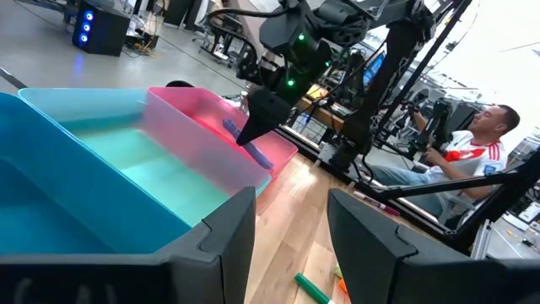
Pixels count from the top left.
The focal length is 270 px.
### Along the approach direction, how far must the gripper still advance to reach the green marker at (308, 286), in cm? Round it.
15 cm

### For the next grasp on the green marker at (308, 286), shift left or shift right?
right

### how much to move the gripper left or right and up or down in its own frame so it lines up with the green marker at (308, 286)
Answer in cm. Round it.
3 cm to the right / 20 cm down

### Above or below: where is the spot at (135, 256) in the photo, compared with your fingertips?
below

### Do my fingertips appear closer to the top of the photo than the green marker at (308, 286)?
yes

